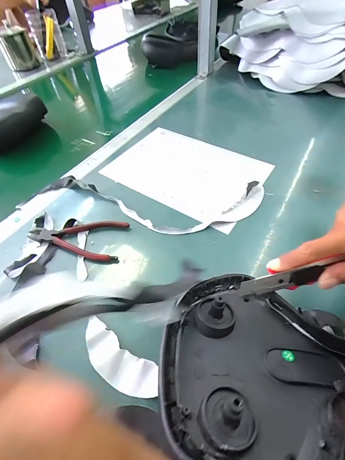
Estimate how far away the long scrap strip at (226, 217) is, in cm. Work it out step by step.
Opposite edges: (45, 191), (263, 198)
True span across the view ≈ 38.0 cm
Apparent span = √((263 - 45)² + (198 - 191)²) = 218 px
Focal length ≈ 240 px
Distance = focal length × true span / apparent span = 240 × 38.0 / 218 = 41.8 cm
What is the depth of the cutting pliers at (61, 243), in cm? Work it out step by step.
Opposite edges: (28, 236), (129, 224)
True span across the view ≈ 16.2 cm
Apparent span = √((129 - 28)² + (236 - 224)²) = 102 px
Distance = focal length × true span / apparent span = 240 × 16.2 / 102 = 38.1 cm
